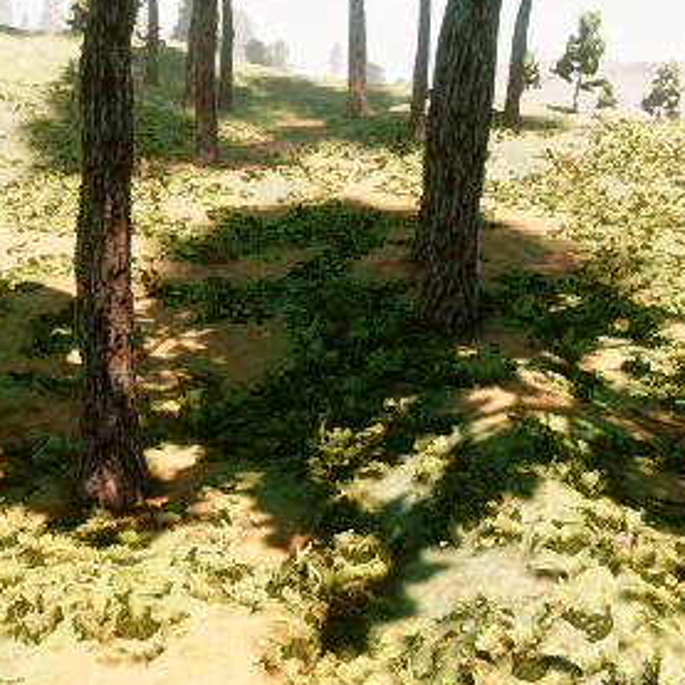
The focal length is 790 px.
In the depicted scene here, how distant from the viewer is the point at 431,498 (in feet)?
27.1

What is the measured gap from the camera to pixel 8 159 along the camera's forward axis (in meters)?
30.4

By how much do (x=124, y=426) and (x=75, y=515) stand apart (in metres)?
1.08

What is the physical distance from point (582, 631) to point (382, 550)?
7.25 feet

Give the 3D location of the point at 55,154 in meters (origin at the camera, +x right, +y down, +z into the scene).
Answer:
(-11.52, -7.60, 31.06)

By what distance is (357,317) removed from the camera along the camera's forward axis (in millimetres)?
14676

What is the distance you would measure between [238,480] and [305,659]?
3.25m

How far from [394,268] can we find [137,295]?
5.50m

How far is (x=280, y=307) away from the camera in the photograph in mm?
16085

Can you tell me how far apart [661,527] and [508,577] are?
1755 mm

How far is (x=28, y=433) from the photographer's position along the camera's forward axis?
428 inches

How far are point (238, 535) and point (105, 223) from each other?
3.55m

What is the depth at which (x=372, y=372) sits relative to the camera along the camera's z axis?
11985 millimetres

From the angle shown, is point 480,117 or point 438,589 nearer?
point 438,589

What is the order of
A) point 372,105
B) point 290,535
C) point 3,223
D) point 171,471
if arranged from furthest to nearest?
point 372,105, point 3,223, point 171,471, point 290,535

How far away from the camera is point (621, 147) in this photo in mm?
30180

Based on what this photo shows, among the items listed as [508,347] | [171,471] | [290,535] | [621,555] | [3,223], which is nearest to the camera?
[621,555]

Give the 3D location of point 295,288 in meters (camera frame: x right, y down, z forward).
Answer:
(-1.02, -1.21, 16.82)

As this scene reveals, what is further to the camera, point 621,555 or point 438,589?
point 438,589

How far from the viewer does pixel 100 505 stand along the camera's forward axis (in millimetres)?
8913

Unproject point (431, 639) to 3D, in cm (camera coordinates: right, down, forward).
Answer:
(69, 230, 636)

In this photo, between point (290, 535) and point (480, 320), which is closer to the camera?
point (290, 535)

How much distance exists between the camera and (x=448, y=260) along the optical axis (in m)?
13.0
